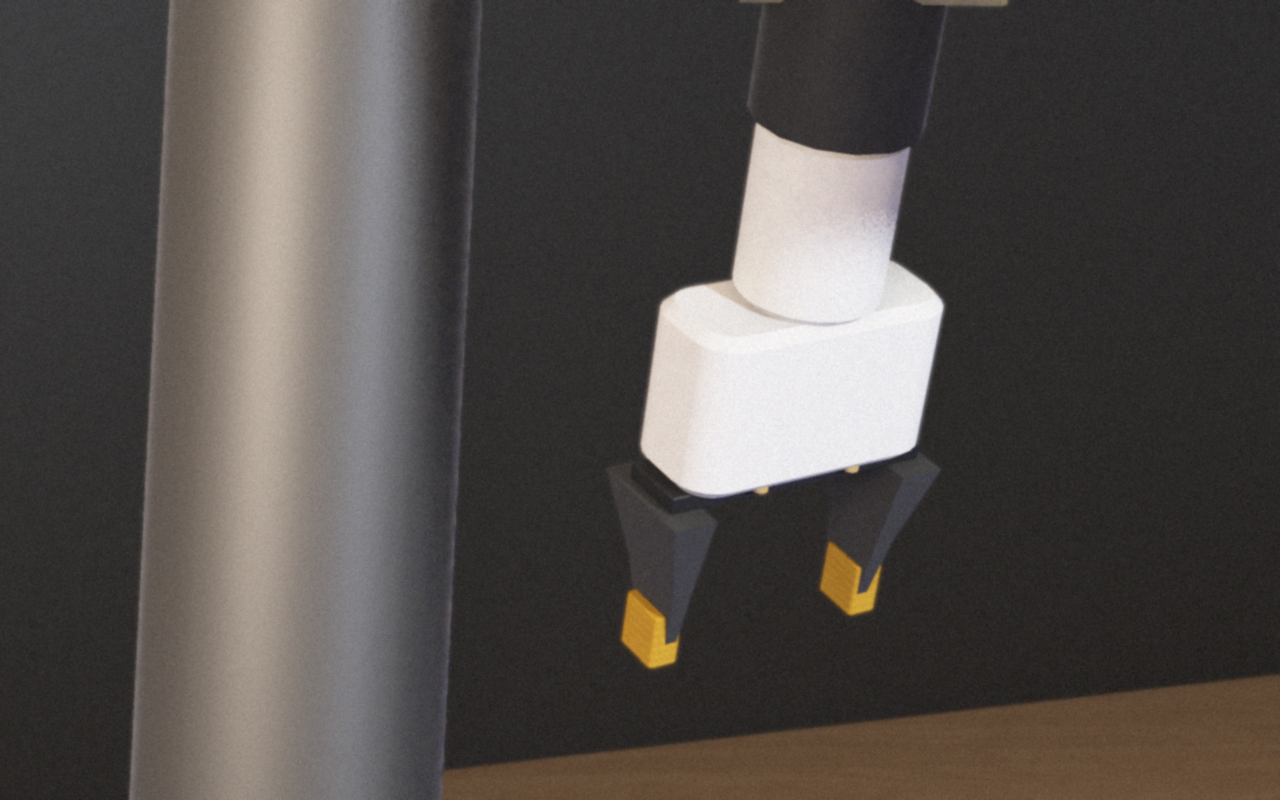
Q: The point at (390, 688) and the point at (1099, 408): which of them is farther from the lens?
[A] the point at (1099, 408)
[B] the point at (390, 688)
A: [A]
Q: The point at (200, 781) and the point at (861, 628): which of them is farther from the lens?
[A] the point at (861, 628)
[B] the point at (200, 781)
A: [A]
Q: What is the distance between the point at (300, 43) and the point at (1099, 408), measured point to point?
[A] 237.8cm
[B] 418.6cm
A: [B]
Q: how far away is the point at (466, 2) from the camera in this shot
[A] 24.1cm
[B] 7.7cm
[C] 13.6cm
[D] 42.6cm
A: [D]
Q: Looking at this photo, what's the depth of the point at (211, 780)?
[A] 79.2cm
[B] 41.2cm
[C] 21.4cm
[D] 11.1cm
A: [B]
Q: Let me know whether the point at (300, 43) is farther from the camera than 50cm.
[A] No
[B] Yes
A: [A]
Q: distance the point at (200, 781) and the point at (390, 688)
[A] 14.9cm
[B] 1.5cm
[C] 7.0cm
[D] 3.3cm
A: [D]
